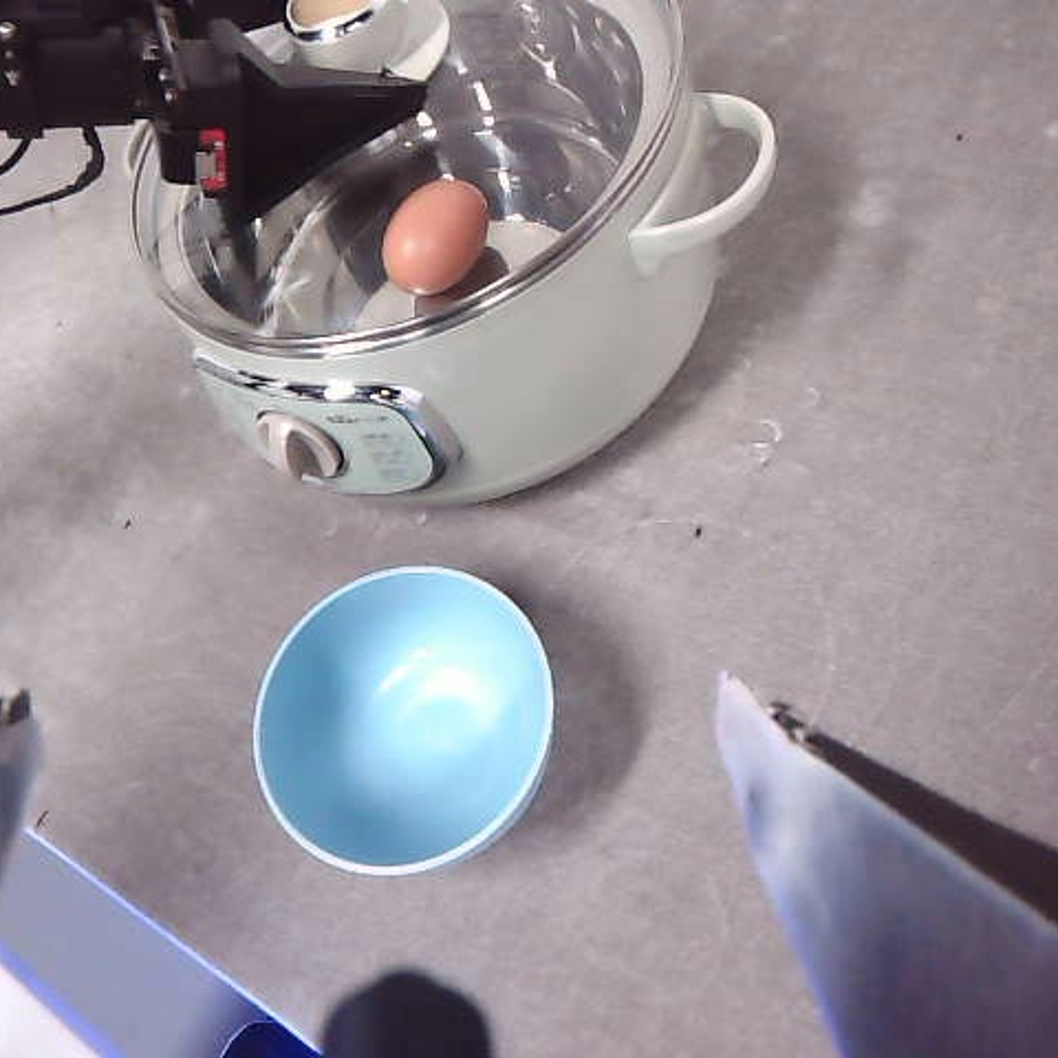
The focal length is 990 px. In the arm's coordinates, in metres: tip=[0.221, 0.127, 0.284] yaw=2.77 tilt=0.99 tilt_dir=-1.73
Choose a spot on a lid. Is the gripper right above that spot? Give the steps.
Lid: at (552, 93)
Going straight down, the gripper lands at: (617, 1012)
Gap right in the picture: about 0.024 m (measured in the arm's xy plane; from this camera angle, the point appears left of the landing spot)
Gap up in the picture: about 0.384 m
Picture right, in the arm's axes = (cos(yaw), sin(yaw)) = (cos(2.77), sin(2.77)) = (-0.932, 0.363)
Picture up, in the arm's axes = (-sin(yaw), cos(yaw)) = (-0.363, -0.932)
Move = gap right * picture right + gap up * picture up = 0.024 * (-0.932, 0.363) + 0.384 * (-0.363, -0.932) = (-0.162, -0.349) m
Goal = tip + move = (0.221, 0.127) + (-0.162, -0.349) = (0.059, -0.222) m
Distance to move = sqrt((-0.162)^2 + (-0.349)^2) = 0.385 m
Lined up (within 0.02 m)? 0.385 >= 0.02, so no
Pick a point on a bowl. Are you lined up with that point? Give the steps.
Bowl: at (404, 715)
Going straight down, the gripper lands at: (617, 1012)
Gap right in the picture: about -0.074 m
Gap up in the picture: about 0.114 m
Picture right, in the arm's axes = (cos(yaw), sin(yaw)) = (cos(2.77), sin(2.77)) = (-0.932, 0.363)
Picture up, in the arm's axes = (-sin(yaw), cos(yaw)) = (-0.363, -0.932)
Move = gap right * picture right + gap up * picture up = -0.074 * (-0.932, 0.363) + 0.114 * (-0.363, -0.932) = (0.028, -0.133) m
Goal = tip + move = (0.221, 0.127) + (0.028, -0.133) = (0.249, -0.006) m
Distance to move = sqrt(0.028^2 + (-0.133)^2) = 0.136 m
Lined up (within 0.02 m)? 0.136 >= 0.02, so no
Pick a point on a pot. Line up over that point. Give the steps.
Pot: at (463, 395)
Going straight down, the gripper lands at: (617, 1012)
Gap right in the picture: about -0.022 m
Gap up in the picture: about 0.200 m
Picture right, in the arm's axes = (cos(yaw), sin(yaw)) = (cos(2.77), sin(2.77)) = (-0.932, 0.363)
Picture up, in the arm's axes = (-sin(yaw), cos(yaw)) = (-0.363, -0.932)
Move = gap right * picture right + gap up * picture up = -0.022 * (-0.932, 0.363) + 0.200 * (-0.363, -0.932) = (-0.052, -0.194) m
Goal = tip + move = (0.221, 0.127) + (-0.052, -0.194) = (0.169, -0.067) m
Distance to move = sqrt((-0.052)^2 + (-0.194)^2) = 0.201 m
Lined up already (within 0.02 m)? 0.201 >= 0.02, so no
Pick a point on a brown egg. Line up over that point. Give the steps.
Brown egg: at (433, 241)
Going straight down, the gripper lands at: (617, 1012)
Gap right in the picture: about -0.036 m
Gap up in the picture: about 0.302 m
Picture right, in the arm's axes = (cos(yaw), sin(yaw)) = (cos(2.77), sin(2.77)) = (-0.932, 0.363)
Picture up, in the arm's axes = (-sin(yaw), cos(yaw)) = (-0.363, -0.932)
Move = gap right * picture right + gap up * picture up = -0.036 * (-0.932, 0.363) + 0.302 * (-0.363, -0.932) = (-0.076, -0.295) m
Goal = tip + move = (0.221, 0.127) + (-0.076, -0.295) = (0.145, -0.168) m
Distance to move = sqrt((-0.076)^2 + (-0.295)^2) = 0.305 m
Lined up already (within 0.02 m)? 0.305 >= 0.02, so no
